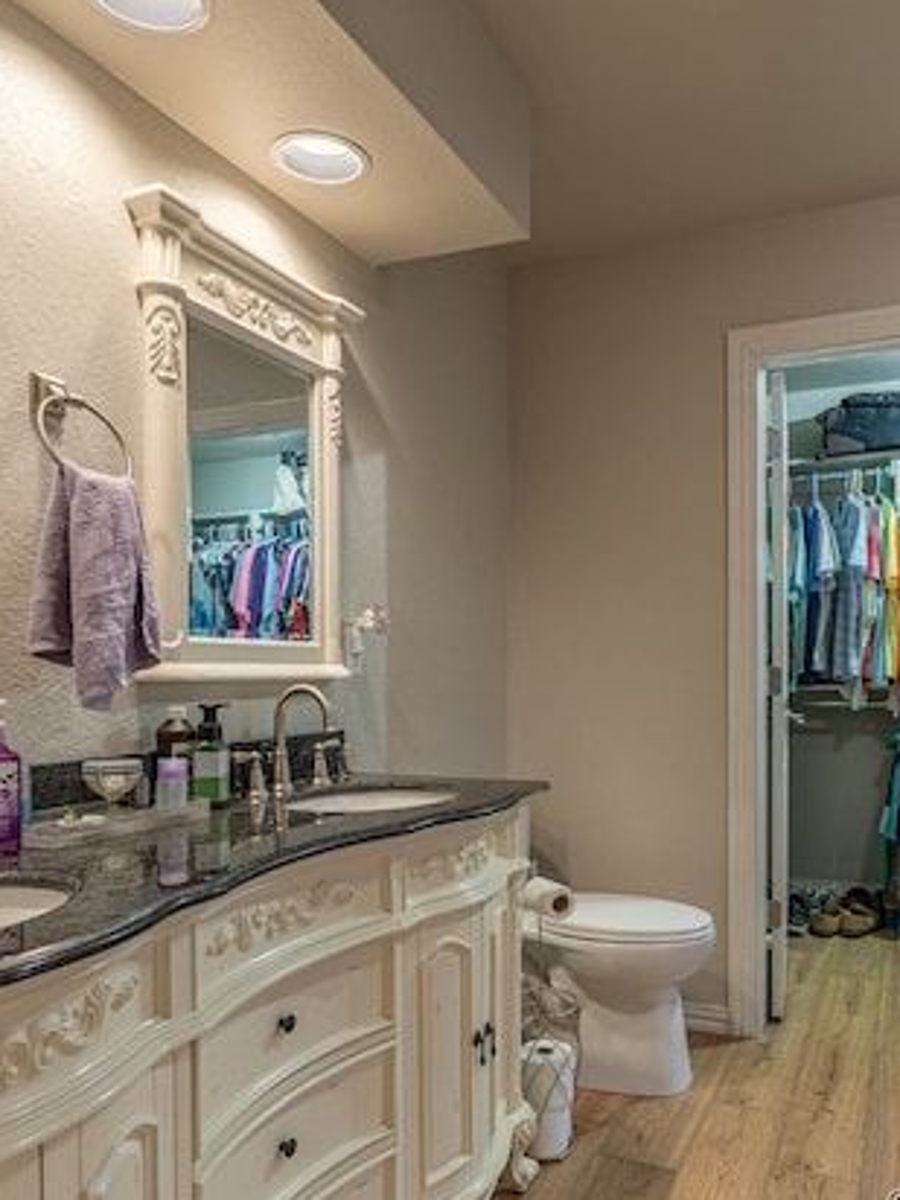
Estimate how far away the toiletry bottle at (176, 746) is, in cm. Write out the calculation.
Endpoints: (182, 705), (159, 804)
True span ≈ 18.1 cm
Span in pixels = sqrt((182 - 159)^2 + (804 - 705)^2) = 102 px
Focal length ≈ 950 px
Depth = focal length * true span / span in pixels = 950 * 18.1 / 102 = 168.6 cm
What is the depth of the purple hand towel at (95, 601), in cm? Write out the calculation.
Endpoints: (95, 470), (93, 711)
True span ≈ 37.1 cm
Span in pixels = sqrt((95 - 93)^2 + (711 - 470)^2) = 241 px
Depth = focal length * true span / span in pixels = 950 * 37.1 / 241 = 146.2 cm
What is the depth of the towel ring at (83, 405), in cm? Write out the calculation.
Endpoints: (37, 436), (124, 436)
True span ≈ 14.2 cm
Span in pixels = 124 - 37 = 87 px
Depth = focal length * true span / span in pixels = 950 * 14.2 / 87 = 155.1 cm
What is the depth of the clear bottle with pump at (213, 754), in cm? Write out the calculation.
Endpoints: (211, 703), (211, 806)
True span ≈ 18.3 cm
Span in pixels = 806 - 703 = 103 px
Depth = focal length * true span / span in pixels = 950 * 18.3 / 103 = 168.8 cm
